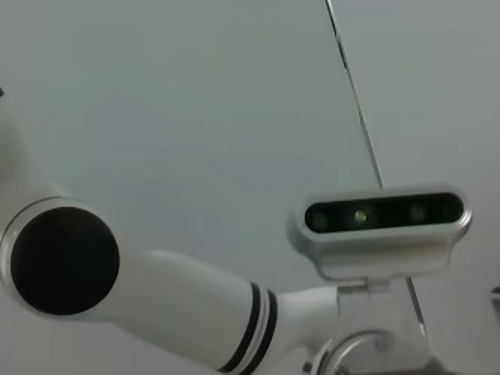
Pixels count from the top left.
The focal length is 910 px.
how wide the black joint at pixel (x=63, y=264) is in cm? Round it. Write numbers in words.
six centimetres
